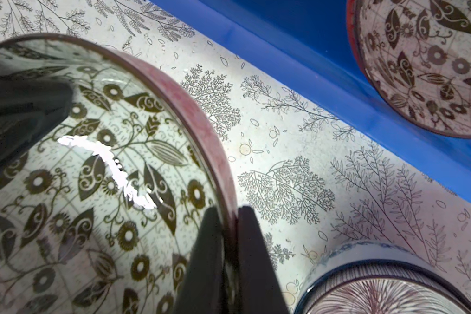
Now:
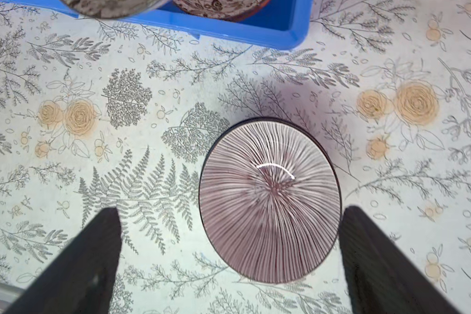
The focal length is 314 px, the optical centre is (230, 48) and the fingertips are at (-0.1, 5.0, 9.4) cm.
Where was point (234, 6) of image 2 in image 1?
[437, 84]
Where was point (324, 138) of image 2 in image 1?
[454, 268]
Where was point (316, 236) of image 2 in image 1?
out of view
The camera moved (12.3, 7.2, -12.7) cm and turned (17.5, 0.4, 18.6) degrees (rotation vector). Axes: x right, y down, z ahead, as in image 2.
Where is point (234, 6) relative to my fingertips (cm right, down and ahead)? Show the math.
In image 1: (437, 84)
Lens distortion: small
Corrected for the turn = (437, 84) rotated by (-17.5, -0.4, -18.6) degrees = (461, 112)
Shift in x = 461 − 234 = 227 px
Pixels from centre = 461 − 230 = 231 px
Depth = (focal length × move right − pixels from centre × move ahead) / shift = (314 × 12.3 − 231 × (-12.7)) / 227 = (3862.2 − (-2933.7)) / 227 = 6795.9 / 227 = 29.9 cm
Right of the camera ≈ 0.4 cm
Down from the camera ≈ -3.7 cm
From the fingertips = (right, down, depth) − fingertips = (0.4, -3.7, 29.9) − (-0.1, 5.0, 9.4) = (0.5, -8.7, 20.5) cm
Between the fingers? no
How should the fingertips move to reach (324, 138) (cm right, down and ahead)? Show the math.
In image 1: (454, 268)
Lens distortion: small
Corrected for the turn = (454, 268) rotated by (-17.5, -0.4, -18.6) degrees = (604, 329)
Shift in x = 604 − 324 = 280 px
Pixels from centre = 604 − 230 = 374 px
Depth = (focal length × move right − pixels from centre × move ahead) / shift = (314 × 12.3 − 374 × (-12.7)) / 280 = (3862.2 − (-4749.8)) / 280 = 8612 / 280 = 30.8 cm
Right of the camera ≈ 9.2 cm
Down from the camera ≈ 8.2 cm
From the fingertips = (right, down, depth) − fingertips = (9.2, 8.2, 30.8) − (-0.1, 5.0, 9.4) = (9.3, 3.2, 21.4) cm
Between the fingers? no
